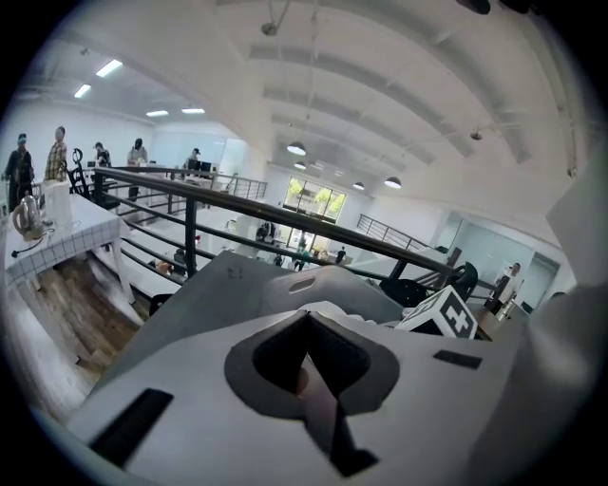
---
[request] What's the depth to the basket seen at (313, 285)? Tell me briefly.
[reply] About 1.1 feet.
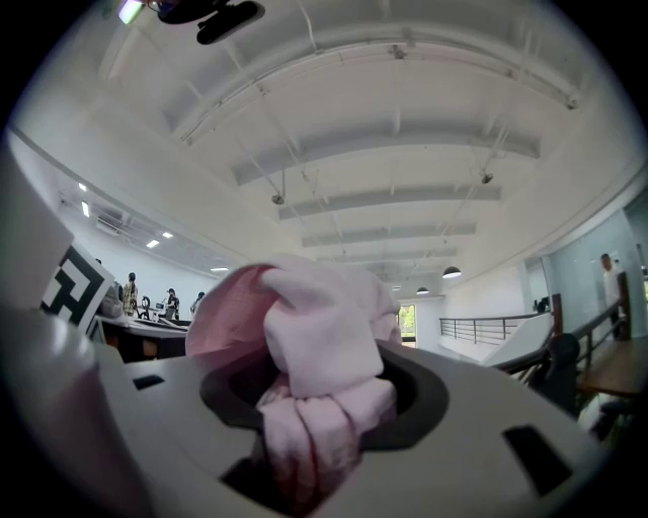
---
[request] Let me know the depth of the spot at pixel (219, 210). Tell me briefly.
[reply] About 7.2 feet from the camera.
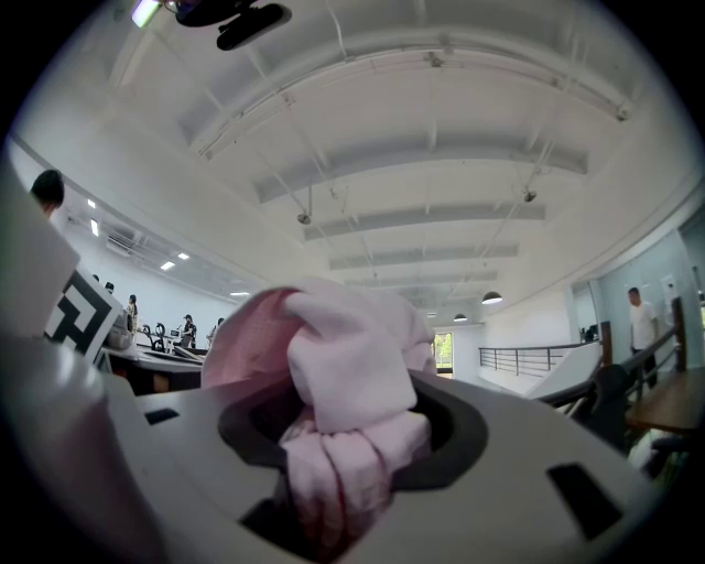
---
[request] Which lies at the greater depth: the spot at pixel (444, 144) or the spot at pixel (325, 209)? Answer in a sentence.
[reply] That's the spot at pixel (325, 209).
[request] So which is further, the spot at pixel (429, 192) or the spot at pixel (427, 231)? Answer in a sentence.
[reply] It would be the spot at pixel (427, 231).
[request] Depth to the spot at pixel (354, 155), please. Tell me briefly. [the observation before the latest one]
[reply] Maybe 6.4 feet.
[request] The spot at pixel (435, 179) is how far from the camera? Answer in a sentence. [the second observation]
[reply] The depth is 8.1 feet.
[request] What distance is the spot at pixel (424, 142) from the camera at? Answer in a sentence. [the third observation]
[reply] The spot at pixel (424, 142) sits about 5.6 feet away.
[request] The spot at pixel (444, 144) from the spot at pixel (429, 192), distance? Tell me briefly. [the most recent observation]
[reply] ~2.9 feet
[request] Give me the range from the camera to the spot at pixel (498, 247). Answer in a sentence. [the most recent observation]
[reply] I'd estimate 12.0 feet.
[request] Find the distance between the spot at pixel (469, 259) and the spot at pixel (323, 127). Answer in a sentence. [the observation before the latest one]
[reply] I'd say 18.1 feet.
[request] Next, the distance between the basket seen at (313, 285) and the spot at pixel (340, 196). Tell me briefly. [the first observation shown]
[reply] ~22.6 feet
